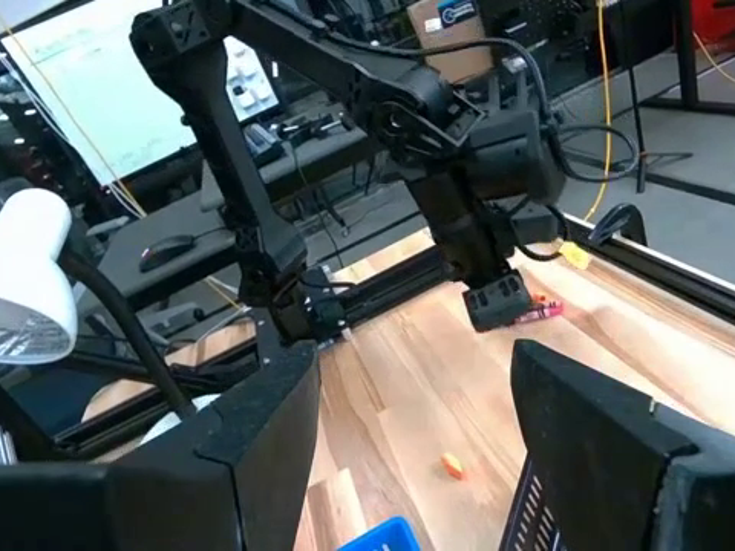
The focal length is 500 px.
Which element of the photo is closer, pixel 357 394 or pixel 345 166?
pixel 357 394

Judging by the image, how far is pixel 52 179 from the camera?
313.3cm

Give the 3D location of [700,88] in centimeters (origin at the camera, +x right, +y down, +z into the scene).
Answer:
(213.0, -120.0, 309.5)

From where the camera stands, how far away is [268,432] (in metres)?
0.067

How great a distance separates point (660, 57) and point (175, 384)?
4.341 metres

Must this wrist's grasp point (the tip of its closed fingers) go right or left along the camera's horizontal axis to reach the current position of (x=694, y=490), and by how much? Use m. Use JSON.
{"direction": "right", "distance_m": 0.023}

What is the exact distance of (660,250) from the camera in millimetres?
1935

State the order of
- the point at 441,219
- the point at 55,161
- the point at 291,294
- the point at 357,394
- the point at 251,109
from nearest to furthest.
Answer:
the point at 441,219 → the point at 357,394 → the point at 291,294 → the point at 251,109 → the point at 55,161

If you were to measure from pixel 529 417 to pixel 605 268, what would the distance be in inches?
20.87

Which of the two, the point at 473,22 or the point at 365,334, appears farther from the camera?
the point at 473,22

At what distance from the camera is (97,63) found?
2.771m

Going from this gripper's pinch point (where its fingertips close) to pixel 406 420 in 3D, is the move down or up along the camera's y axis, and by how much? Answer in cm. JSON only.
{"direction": "down", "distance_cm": 12.4}

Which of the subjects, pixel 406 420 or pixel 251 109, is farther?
pixel 251 109

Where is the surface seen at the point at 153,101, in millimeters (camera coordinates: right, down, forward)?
(-1251, -1018, 2906)

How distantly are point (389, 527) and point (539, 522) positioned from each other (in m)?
0.101

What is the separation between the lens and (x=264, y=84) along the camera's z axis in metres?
2.821

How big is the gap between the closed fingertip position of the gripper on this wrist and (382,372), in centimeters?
46.5

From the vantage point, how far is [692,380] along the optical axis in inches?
15.69

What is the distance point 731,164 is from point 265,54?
256.5cm

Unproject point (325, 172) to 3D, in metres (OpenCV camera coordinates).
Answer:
(-0.086, -0.212, 1.018)

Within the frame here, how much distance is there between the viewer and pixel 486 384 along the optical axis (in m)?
0.485

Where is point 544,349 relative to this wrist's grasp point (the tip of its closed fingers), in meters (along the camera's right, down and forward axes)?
(0.022, -0.004, -0.012)

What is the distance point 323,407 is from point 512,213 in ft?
0.953

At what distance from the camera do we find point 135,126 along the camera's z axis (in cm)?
292.7

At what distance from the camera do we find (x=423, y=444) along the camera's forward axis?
453 mm

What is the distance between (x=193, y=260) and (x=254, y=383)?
976 mm

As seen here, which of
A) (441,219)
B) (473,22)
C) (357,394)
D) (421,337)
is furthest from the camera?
(473,22)
